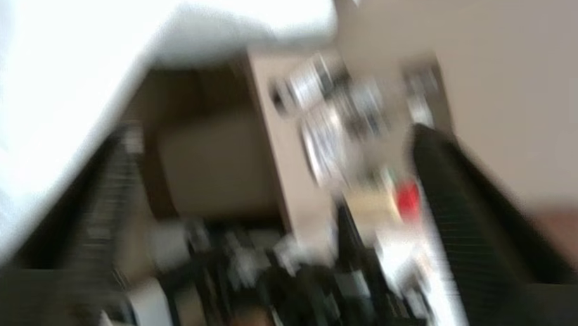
**Question:** please estimate depth for pixel [239, 305]
Use a full sentence.
**Answer:** The distance from the camera to pixel [239, 305] comes out to 67.1 centimetres.

**Question:** How far apart are pixel [239, 305] and pixel [312, 274] in real space, point to point? Use a full sentence.
**Answer:** In the real scene, pixel [239, 305] and pixel [312, 274] are separated by 12.8 centimetres, point to point.

**Question:** Please give distance of pixel [492, 153] from pixel [467, 70]. Use a full sentence.
**Answer:** The distance of pixel [492, 153] from pixel [467, 70] is about 19.8 centimetres.

**Question:** Estimate the distance that separates pixel [399, 170] and pixel [307, 322]. Use a full sentence.
**Answer:** Measured point to point, pixel [399, 170] and pixel [307, 322] are 67.8 centimetres apart.

